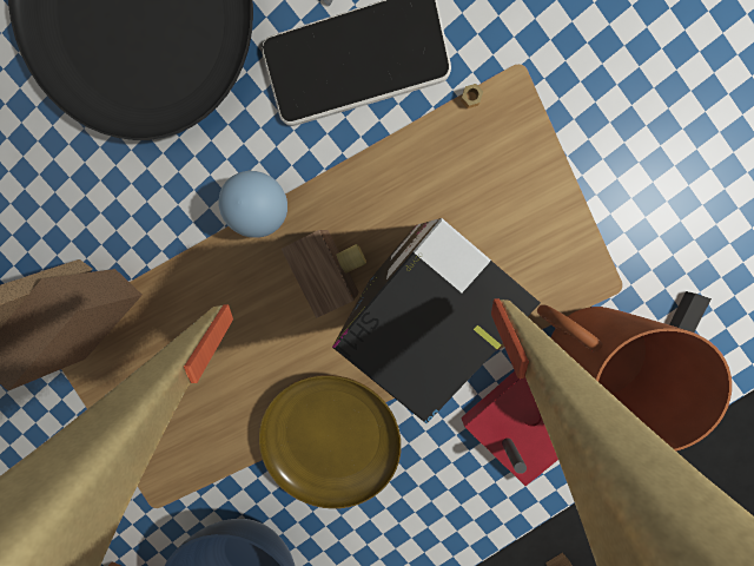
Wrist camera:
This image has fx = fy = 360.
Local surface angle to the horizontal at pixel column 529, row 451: 0 deg
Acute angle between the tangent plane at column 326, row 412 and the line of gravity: 90 deg
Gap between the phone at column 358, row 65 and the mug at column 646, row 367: 21.0 cm
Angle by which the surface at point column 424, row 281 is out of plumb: 90 deg
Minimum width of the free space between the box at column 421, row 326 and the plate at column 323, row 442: 7.9 cm
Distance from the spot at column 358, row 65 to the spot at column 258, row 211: 15.5 cm
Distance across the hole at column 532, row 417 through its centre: 1.7 cm
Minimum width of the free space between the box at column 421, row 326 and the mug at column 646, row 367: 7.0 cm
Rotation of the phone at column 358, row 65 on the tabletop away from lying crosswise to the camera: 14 deg
